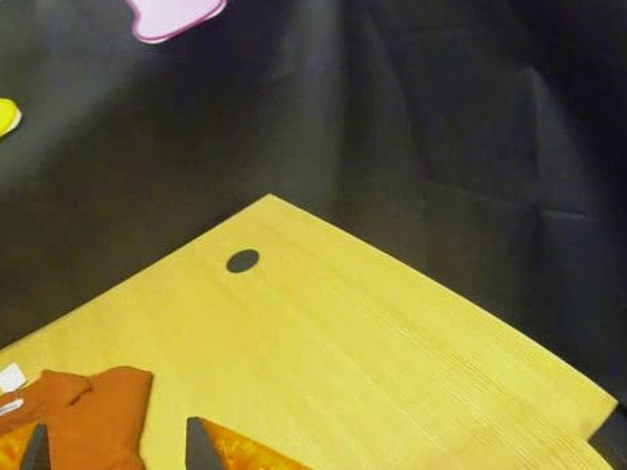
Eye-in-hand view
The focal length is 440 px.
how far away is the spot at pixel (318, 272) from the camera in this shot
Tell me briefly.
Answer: The distance from the camera to the spot at pixel (318, 272) is 57.8 centimetres.
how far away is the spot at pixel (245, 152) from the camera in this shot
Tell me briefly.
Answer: The distance from the camera to the spot at pixel (245, 152) is 74.1 centimetres.
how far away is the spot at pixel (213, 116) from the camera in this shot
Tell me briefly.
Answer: The distance from the camera to the spot at pixel (213, 116) is 68.0 centimetres.
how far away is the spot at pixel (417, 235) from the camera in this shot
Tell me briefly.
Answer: The distance from the camera to the spot at pixel (417, 235) is 108.6 centimetres.
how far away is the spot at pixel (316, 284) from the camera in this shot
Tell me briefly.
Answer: The distance from the camera to the spot at pixel (316, 284) is 55.7 centimetres.
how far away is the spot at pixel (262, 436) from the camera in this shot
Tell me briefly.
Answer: The distance from the camera to the spot at pixel (262, 436) is 37.7 centimetres.
